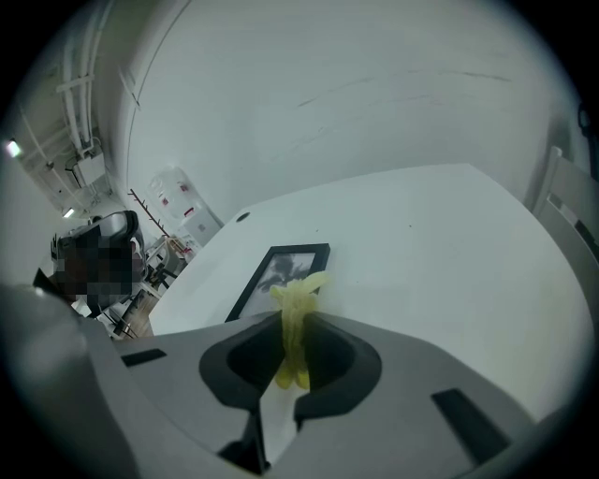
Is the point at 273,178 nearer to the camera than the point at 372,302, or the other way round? point at 372,302
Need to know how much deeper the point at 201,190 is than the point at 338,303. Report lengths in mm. 898
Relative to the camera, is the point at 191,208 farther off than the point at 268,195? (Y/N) Y
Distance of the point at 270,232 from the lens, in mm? 350
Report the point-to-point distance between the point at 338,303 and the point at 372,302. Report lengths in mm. 39
